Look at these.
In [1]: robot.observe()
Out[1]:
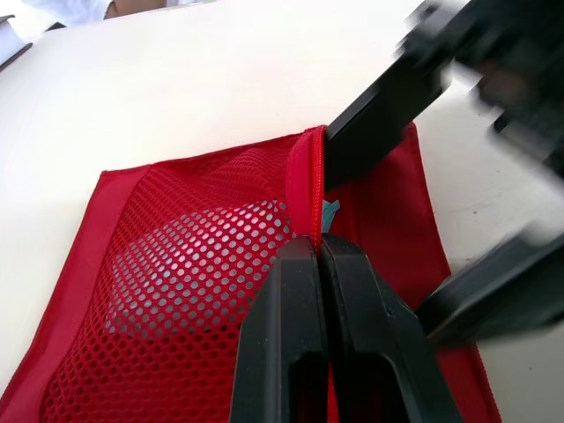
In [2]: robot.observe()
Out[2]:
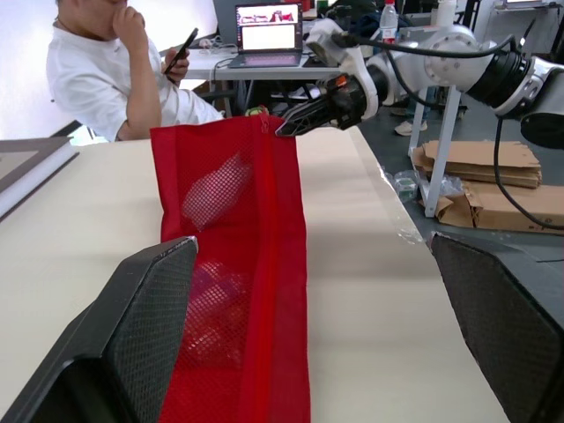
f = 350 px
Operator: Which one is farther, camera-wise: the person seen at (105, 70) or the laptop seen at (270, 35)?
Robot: the laptop
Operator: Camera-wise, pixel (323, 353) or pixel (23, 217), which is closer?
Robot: pixel (323, 353)
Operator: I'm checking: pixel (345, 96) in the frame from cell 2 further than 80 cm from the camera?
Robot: no
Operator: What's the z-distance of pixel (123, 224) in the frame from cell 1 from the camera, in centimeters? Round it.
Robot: roughly 17 cm
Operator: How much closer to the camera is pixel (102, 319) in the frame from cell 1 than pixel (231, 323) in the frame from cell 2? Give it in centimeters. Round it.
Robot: 18 cm
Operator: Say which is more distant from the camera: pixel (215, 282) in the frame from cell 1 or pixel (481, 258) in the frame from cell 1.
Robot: pixel (215, 282) in the frame from cell 1
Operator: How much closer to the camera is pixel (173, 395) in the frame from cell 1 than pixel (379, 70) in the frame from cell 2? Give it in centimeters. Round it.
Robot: 28 cm
